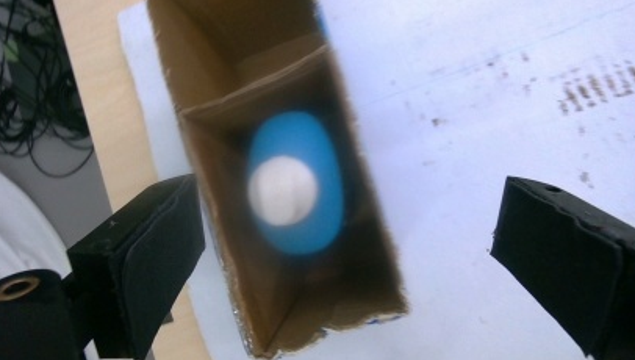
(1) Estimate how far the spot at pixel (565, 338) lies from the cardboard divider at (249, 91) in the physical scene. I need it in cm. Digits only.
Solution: 35.6
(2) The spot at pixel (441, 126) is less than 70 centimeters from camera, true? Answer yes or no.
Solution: Yes
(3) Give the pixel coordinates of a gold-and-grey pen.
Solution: Not in view
